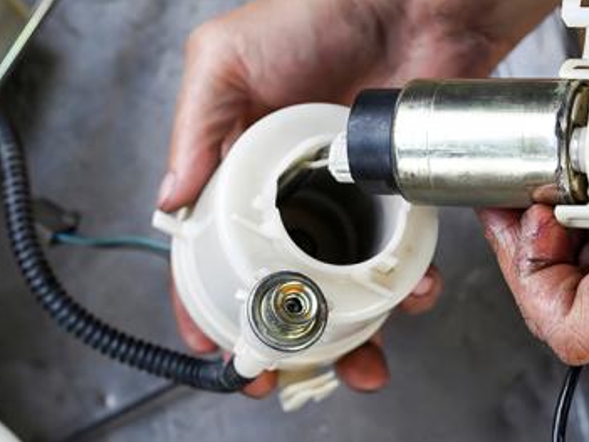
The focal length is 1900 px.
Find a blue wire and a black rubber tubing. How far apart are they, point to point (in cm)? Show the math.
Blue wire: at (111, 242), depth ~ 73.1 cm
Black rubber tubing: at (36, 251), depth ~ 68.3 cm
Offset across the image ~ 2.5 cm
Depth offset = 73.1 - 68.3 = 4.8 cm
Total distance = sqrt(offset across the image**2 + depth offset**2) = sqrt(2.5**2 + 4.8**2) = 5.4 cm
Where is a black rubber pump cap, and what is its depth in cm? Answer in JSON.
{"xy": [373, 140], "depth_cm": 54.8}
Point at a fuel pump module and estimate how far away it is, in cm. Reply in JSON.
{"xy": [532, 135], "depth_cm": 52.8}
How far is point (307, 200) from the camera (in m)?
0.61
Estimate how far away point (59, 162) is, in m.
0.77
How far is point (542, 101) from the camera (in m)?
0.53
